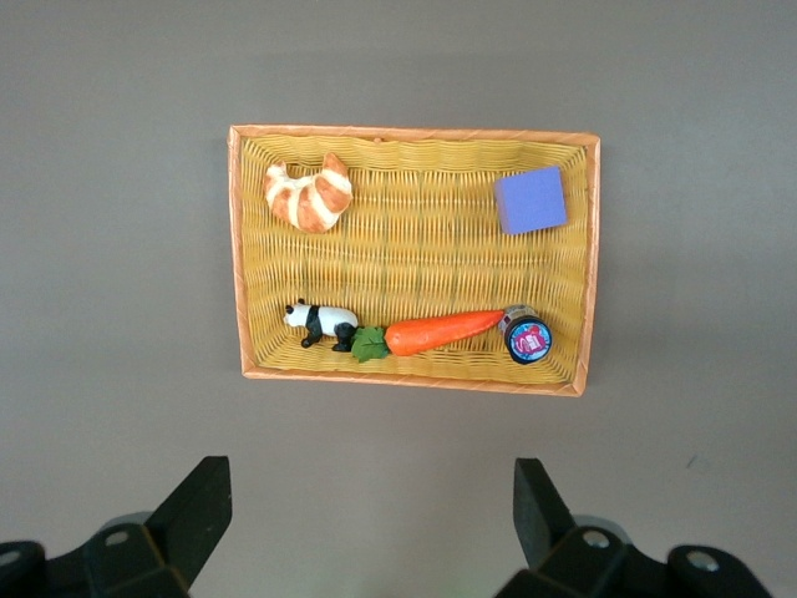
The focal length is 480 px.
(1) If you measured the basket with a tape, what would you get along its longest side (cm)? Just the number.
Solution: 39.6
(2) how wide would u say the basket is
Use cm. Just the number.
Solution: 27.8
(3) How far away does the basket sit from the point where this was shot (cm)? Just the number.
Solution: 58.3
